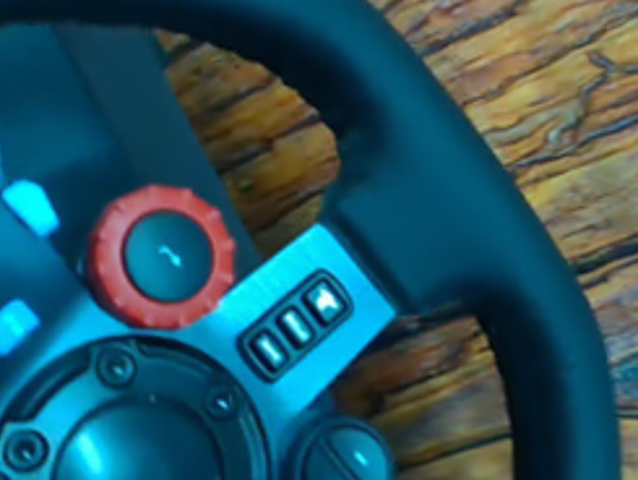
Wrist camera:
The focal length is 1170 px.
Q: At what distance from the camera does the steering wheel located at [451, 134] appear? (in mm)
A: 312 millimetres
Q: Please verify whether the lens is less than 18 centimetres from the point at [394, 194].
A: no
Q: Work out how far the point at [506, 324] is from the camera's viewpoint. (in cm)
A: 32.4 centimetres
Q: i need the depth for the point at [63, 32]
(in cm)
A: 36.1 centimetres
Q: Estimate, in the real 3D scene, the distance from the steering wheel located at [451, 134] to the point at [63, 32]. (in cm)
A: 12.6 centimetres
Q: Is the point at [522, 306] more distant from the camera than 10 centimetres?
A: yes
